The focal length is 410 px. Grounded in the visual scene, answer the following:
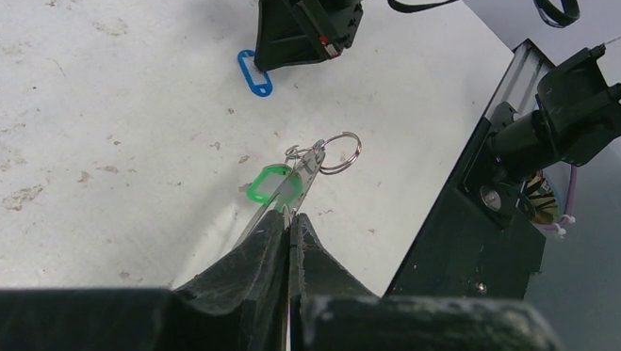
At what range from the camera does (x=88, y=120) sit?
10.76 inches

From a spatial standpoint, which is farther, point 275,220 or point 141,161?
point 141,161

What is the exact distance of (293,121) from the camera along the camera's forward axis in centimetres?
36.3

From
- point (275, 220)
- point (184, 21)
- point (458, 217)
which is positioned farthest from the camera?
point (458, 217)

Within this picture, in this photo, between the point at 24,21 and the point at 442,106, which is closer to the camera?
the point at 24,21

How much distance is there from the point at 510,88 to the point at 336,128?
0.344 m

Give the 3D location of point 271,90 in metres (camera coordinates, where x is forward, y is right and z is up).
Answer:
(0.365, -0.035, 0.076)

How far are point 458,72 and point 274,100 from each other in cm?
29.5

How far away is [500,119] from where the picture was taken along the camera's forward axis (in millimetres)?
532

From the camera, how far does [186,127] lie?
0.308 metres

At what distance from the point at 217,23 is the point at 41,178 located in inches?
8.04

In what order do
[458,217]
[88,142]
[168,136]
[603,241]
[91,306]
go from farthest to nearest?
[603,241], [458,217], [168,136], [88,142], [91,306]

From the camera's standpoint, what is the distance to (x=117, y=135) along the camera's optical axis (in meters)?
0.279

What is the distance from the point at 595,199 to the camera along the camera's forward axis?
1.875 feet

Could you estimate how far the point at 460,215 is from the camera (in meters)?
0.418

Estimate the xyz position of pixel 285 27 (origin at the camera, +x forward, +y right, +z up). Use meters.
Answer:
(0.310, -0.020, 0.113)

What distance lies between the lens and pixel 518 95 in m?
0.596

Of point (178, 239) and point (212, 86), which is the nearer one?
point (178, 239)

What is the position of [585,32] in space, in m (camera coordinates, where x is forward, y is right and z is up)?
(0.637, 0.430, 0.224)

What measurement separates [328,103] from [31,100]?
0.241m

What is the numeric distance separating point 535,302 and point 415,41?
1.088 ft

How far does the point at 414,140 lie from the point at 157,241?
0.281m

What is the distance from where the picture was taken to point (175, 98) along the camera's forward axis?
1.031 feet
